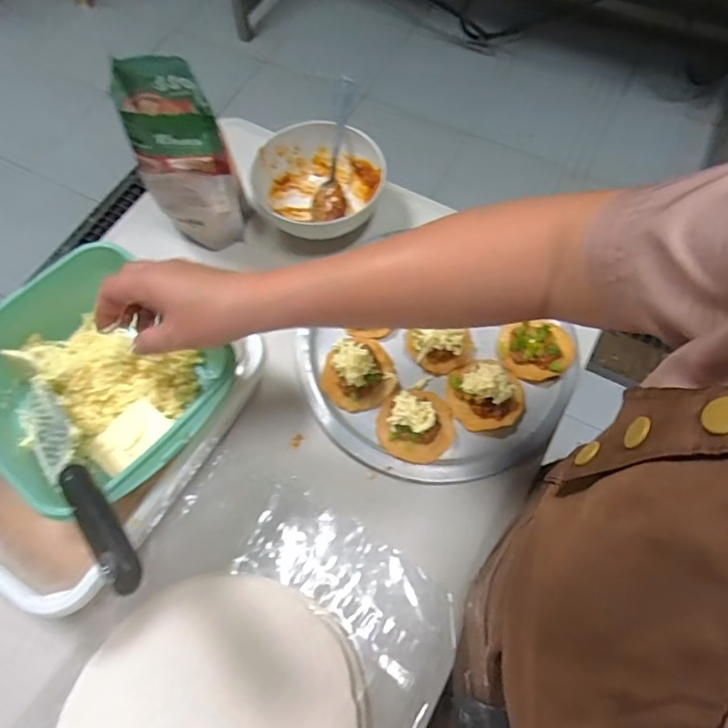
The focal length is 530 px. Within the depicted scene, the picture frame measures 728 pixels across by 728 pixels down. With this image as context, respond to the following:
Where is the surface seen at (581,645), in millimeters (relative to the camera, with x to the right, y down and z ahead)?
(86, 111, 209)

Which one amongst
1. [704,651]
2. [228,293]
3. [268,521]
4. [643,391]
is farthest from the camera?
[268,521]

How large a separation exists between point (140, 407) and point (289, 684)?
0.274 metres

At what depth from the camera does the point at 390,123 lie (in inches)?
75.00

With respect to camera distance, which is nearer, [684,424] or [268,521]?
[684,424]

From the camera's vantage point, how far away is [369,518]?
0.536 m

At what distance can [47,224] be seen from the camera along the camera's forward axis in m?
1.861

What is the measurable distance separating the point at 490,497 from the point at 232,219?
43.6 cm

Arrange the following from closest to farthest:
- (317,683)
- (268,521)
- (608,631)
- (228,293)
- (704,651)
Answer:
(704,651) → (608,631) → (228,293) → (317,683) → (268,521)

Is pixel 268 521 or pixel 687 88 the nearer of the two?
pixel 268 521

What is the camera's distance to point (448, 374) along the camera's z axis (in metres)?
0.593

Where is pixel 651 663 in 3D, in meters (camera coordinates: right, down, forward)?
(0.099, 0.104, 0.184)

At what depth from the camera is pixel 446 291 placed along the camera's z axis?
353 millimetres

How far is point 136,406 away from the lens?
18.84 inches

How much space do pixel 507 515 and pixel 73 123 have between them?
2.381 m

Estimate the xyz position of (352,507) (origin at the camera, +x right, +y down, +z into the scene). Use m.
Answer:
(-0.011, 0.146, 0.542)

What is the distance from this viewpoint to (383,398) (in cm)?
57.5

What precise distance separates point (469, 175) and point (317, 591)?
182.4 centimetres

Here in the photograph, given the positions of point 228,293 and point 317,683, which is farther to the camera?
point 317,683

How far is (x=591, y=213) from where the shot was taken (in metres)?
0.313

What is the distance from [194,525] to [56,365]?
7.93 inches

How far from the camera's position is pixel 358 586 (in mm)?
503

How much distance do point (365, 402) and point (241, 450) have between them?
142 millimetres
